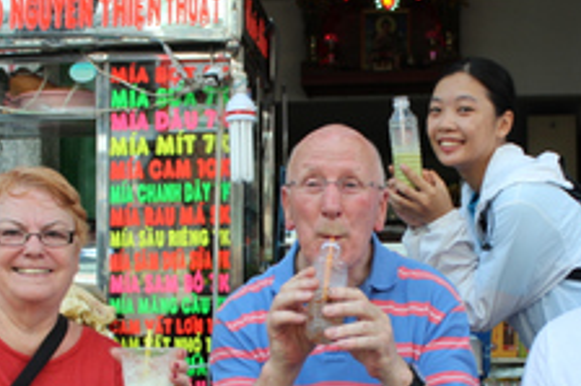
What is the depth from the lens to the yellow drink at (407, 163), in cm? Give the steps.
Edge pixels: (406, 146), (406, 178)
Actual size across the line of sight ≈ 9.5 cm
Apparent size = 178 - 146 = 32 px
Focal length ≈ 960 px
Depth = focal length × actual size / apparent size = 960 × 9.5 / 32 = 285.0 cm
